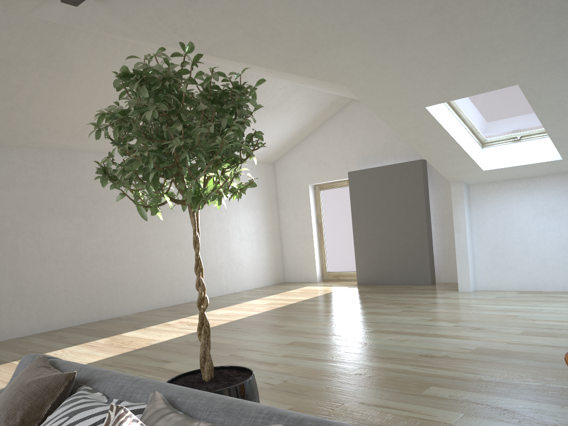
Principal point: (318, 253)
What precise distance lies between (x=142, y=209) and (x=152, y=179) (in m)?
0.13

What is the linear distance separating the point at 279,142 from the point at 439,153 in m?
4.49

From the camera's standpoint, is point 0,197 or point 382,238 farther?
point 382,238

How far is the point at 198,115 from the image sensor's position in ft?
7.04

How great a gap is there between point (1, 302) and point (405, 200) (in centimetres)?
661

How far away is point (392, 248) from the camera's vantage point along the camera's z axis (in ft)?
30.3

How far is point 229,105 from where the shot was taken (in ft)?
6.97

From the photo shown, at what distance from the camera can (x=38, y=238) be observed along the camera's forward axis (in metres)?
7.37

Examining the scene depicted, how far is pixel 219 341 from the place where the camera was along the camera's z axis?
5659 mm

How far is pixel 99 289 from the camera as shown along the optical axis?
8063 millimetres

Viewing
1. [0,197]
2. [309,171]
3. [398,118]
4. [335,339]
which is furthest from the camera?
[309,171]

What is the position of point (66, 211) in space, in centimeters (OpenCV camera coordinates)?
(-393, -67, 771)

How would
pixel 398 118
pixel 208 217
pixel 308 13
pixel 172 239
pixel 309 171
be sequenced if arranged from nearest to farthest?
pixel 308 13
pixel 398 118
pixel 172 239
pixel 208 217
pixel 309 171

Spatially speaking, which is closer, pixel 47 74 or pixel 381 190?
pixel 47 74

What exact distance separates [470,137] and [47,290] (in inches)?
259

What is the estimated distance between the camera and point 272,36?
193 inches

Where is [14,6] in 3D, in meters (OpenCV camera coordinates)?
(-2.95, -2.40, 4.78)

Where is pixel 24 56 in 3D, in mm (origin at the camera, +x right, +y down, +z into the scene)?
(-3385, -2273, 5680)

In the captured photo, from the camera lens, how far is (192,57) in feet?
21.7

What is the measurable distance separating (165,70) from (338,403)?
2.34 m

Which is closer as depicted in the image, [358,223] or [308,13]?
[308,13]

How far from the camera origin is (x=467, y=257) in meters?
7.61

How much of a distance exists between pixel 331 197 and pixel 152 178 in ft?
28.9
